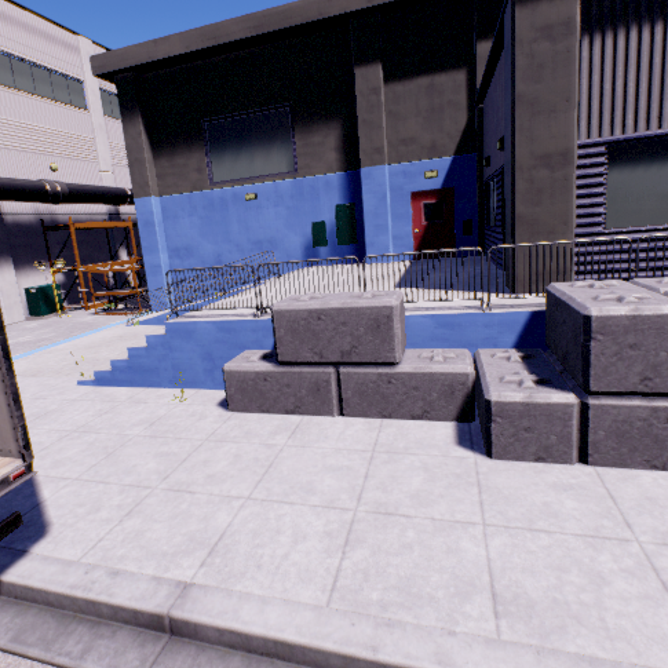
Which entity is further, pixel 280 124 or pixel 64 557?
pixel 280 124

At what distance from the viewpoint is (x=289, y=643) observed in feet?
11.0

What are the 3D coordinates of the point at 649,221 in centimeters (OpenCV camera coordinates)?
(536, -196, 795)

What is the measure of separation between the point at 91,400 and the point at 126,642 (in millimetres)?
5982

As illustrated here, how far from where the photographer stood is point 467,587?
149 inches

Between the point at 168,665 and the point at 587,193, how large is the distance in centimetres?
877

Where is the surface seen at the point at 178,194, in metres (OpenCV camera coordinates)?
(-6.83, -6.08, 18.39)

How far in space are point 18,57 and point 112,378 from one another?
2086 centimetres

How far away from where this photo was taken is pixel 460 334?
288 inches

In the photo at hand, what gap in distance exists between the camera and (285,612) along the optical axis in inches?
140

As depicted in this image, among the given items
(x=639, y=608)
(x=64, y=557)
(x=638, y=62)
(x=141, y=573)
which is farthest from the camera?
(x=638, y=62)

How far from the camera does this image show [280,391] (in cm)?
719

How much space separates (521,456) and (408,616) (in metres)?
2.69

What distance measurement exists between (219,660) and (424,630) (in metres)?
1.56

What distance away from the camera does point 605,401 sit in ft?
17.0

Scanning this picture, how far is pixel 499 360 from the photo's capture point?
6.61 m

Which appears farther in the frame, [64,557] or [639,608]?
[64,557]

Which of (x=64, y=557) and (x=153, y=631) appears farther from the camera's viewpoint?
(x=64, y=557)

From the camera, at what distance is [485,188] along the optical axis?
1490 centimetres

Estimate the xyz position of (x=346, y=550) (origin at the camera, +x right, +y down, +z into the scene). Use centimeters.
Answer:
(9, 200, 423)

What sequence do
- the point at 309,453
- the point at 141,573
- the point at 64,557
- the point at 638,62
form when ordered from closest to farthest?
the point at 141,573 → the point at 64,557 → the point at 309,453 → the point at 638,62

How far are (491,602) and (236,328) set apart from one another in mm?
5926

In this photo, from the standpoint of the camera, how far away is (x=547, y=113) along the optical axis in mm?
7544
